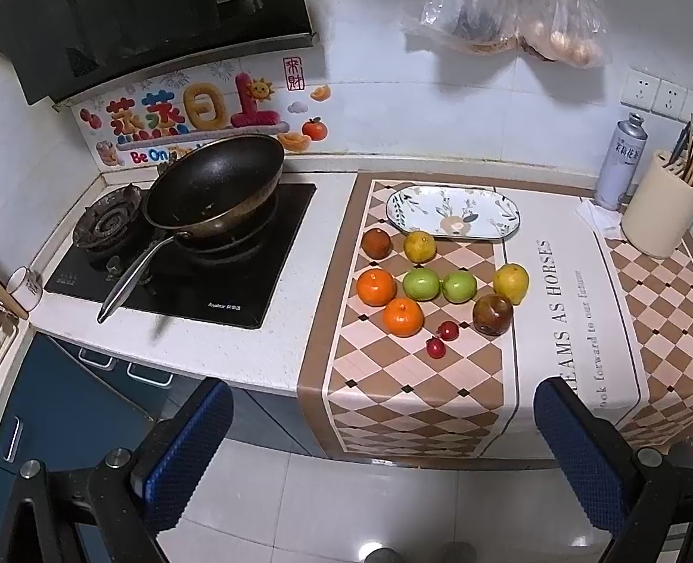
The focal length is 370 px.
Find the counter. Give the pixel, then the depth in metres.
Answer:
(291, 333), 0.608 metres

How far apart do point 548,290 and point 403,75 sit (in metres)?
0.525

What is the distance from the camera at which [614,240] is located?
2.138 ft

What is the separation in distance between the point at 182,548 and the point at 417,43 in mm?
1683

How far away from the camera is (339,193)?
0.834 m

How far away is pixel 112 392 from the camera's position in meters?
1.027

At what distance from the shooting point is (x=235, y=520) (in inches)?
42.14

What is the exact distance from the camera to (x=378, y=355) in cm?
56.5

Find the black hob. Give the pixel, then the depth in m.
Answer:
[238, 285], 0.685 m

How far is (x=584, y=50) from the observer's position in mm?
447

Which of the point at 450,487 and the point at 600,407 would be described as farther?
the point at 450,487

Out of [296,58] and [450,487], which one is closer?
[296,58]

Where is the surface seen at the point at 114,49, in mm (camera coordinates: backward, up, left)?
(-505, 444, 474)

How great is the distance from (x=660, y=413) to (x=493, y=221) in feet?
1.717

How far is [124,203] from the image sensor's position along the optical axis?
0.876m

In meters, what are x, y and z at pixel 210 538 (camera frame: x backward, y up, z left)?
(-1.018, -0.922, 0.516)

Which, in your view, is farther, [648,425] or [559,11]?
[648,425]

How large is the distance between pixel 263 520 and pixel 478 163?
1.308 meters

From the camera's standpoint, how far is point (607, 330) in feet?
1.721
